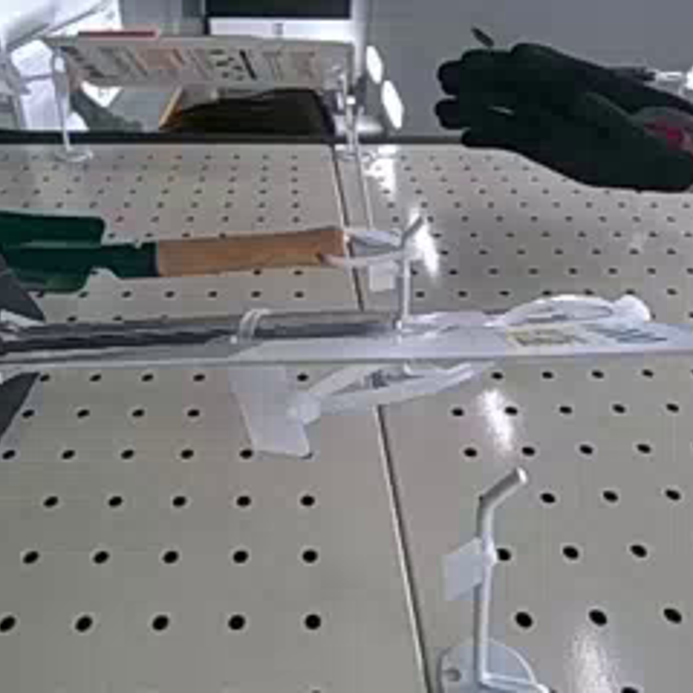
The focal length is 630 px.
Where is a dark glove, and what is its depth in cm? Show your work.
Location: (558, 108)
Edge pixels: (587, 184), (614, 71)
Apparent size = sqrt((614 - 587)^2 + (184 - 71)^2) = 116 px
Real size ≈ 7.5 cm
Distance from the camera = focal length * real size / apparent size = 630 * 7.5 / 116 = 40.7 cm
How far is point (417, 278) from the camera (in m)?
0.441
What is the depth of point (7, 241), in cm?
30.0
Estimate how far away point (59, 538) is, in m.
0.266
